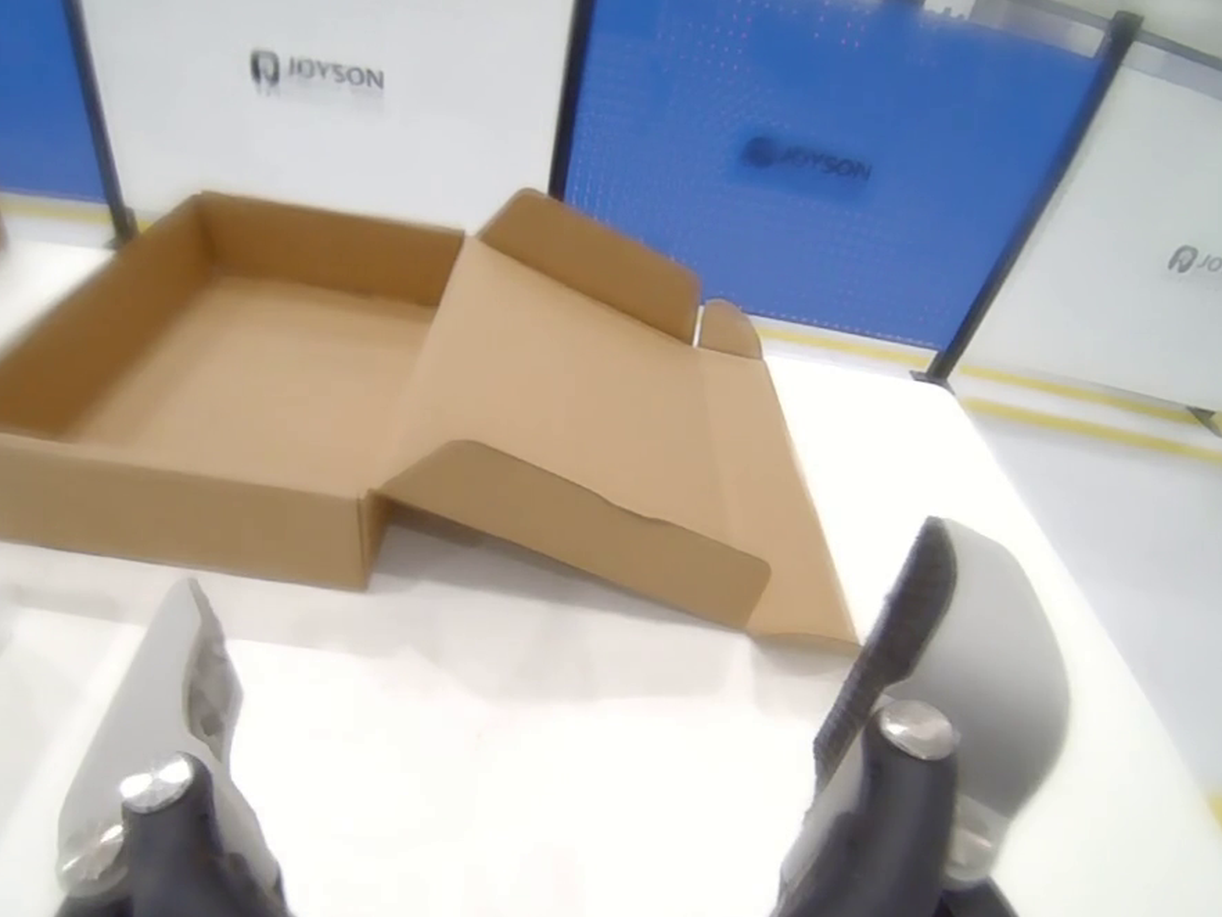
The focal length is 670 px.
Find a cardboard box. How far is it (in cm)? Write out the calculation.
Pixel: (263, 377)
Endpoints: (21, 341), (784, 430)
Size in the image = sqrt((784 - 21)^2 + (430 - 341)^2) = 768 px
Actual size ≈ 49.0 cm
Distance from the camera = focal length * actual size / size in the image = 670 * 49.0 / 768 = 42.7 cm
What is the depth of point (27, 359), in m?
0.359
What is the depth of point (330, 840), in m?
0.258
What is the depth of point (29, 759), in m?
0.262
